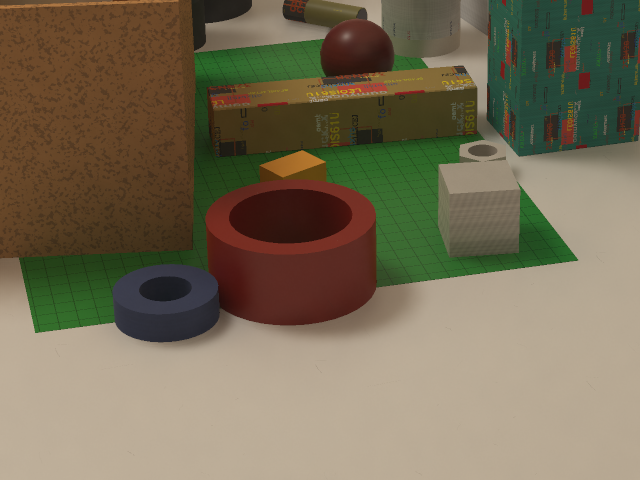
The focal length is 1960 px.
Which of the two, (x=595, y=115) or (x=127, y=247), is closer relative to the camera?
(x=127, y=247)

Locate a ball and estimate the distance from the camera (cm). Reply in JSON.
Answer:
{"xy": [356, 49], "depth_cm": 146.0}

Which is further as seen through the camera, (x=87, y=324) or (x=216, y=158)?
(x=216, y=158)

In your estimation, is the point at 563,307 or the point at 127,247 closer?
the point at 563,307

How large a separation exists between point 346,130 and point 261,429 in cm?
38.0

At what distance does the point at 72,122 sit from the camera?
122.4cm

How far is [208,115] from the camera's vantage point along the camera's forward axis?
1425 mm

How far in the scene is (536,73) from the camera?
1360 mm

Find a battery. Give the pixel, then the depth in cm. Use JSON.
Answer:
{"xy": [321, 12], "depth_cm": 161.4}

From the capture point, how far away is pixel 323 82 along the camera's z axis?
1.419m

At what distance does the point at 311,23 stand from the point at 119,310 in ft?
1.714

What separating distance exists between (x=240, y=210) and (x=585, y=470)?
30.4 cm

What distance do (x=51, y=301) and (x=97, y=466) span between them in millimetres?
191

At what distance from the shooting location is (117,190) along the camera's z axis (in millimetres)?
1246

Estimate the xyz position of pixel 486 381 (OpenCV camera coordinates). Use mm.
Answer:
(95, 81, 1113)

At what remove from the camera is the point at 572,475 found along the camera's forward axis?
102.6cm

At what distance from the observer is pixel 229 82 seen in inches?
59.93

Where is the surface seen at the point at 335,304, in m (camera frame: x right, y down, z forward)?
(0.009, 0.039, 1.178)

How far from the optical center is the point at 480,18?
5.265 feet
